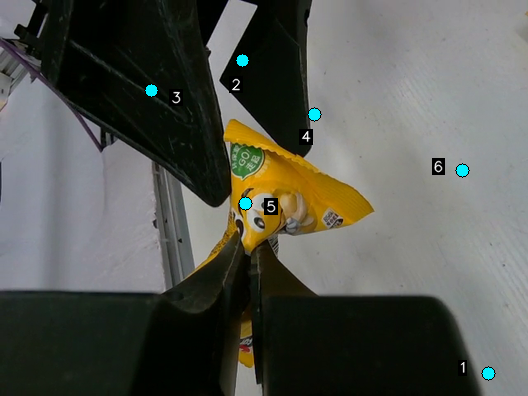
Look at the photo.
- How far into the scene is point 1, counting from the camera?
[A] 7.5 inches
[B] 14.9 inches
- [A] 7.5 inches
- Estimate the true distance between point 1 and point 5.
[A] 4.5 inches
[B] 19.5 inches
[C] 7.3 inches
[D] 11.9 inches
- [C] 7.3 inches
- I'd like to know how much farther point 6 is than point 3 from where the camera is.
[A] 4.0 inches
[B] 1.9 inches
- [A] 4.0 inches
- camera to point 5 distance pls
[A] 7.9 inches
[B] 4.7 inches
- [B] 4.7 inches
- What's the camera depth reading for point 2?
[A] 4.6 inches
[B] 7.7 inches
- [B] 7.7 inches
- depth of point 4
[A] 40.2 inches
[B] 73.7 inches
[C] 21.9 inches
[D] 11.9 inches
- [D] 11.9 inches
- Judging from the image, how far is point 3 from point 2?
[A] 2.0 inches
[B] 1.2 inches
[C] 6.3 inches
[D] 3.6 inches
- [D] 3.6 inches
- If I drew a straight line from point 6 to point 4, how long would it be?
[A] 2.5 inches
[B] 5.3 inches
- [B] 5.3 inches
